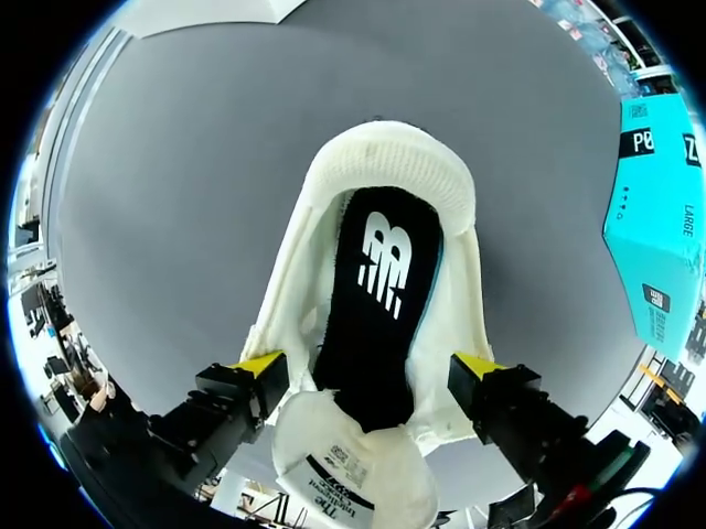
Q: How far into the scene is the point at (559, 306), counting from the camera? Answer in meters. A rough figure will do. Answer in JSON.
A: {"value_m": 0.19}
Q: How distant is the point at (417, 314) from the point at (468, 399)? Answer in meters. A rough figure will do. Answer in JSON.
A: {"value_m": 0.06}
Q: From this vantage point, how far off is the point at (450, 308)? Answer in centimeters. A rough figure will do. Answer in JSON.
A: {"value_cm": 10}
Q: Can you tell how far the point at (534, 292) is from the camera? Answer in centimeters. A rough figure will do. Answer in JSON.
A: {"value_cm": 18}
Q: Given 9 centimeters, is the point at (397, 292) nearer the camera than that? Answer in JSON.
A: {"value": false}
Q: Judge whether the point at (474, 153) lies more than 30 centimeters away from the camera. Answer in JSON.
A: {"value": false}
